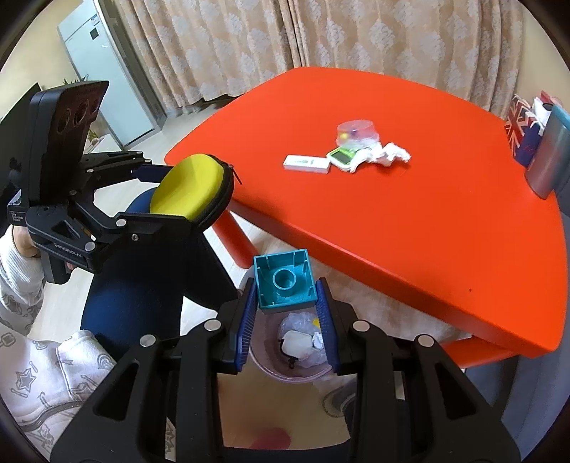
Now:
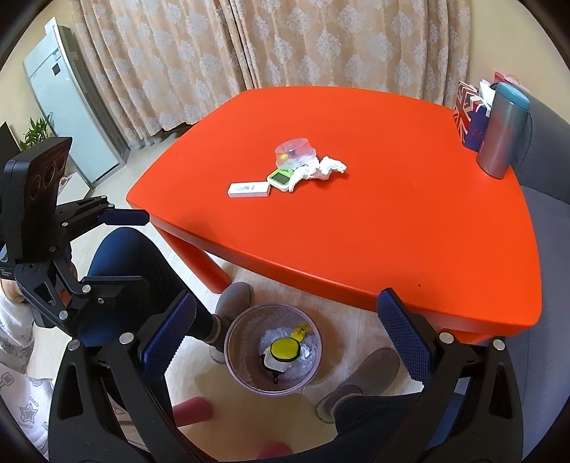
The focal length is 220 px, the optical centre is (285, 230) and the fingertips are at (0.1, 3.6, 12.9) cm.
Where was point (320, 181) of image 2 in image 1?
[381, 166]
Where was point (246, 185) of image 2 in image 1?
[304, 158]
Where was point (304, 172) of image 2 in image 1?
[368, 155]
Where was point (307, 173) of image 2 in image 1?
[371, 156]
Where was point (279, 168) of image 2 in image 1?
[340, 147]
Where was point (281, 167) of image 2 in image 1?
[342, 147]
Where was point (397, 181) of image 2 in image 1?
[454, 181]
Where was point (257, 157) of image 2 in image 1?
[315, 133]
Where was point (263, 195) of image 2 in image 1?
[322, 171]
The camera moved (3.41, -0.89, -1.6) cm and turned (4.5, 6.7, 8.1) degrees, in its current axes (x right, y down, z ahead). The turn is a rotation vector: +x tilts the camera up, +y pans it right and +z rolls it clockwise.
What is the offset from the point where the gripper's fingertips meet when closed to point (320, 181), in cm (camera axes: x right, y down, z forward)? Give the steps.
Same point in image 1: (381, 166)
Lens distortion: too large to triangulate
Depth ≈ 28.4 cm
Right of the camera ≈ 4.6 cm
Down from the camera ≈ -6.6 cm
Offset = (right, down, depth) − fingertips = (4.6, -6.6, 28.4) − (0.1, 3.6, 12.9) = (4.5, -10.2, 15.5) cm
Between the fingers? no
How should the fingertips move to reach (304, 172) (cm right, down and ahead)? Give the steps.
Same point in image 1: (368, 155)
Lens distortion: too large to triangulate
Depth ≈ 27.7 cm
Right of the camera ≈ 2.5 cm
Down from the camera ≈ -7.5 cm
Offset = (right, down, depth) − fingertips = (2.5, -7.5, 27.7) − (0.1, 3.6, 12.9) = (2.4, -11.1, 14.8) cm
Between the fingers? no
